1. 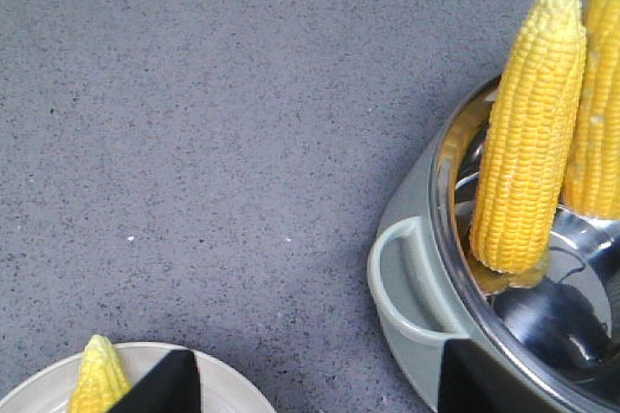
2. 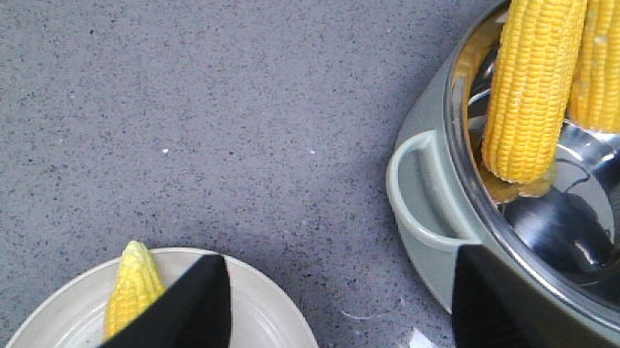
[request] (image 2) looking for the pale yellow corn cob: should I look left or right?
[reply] right
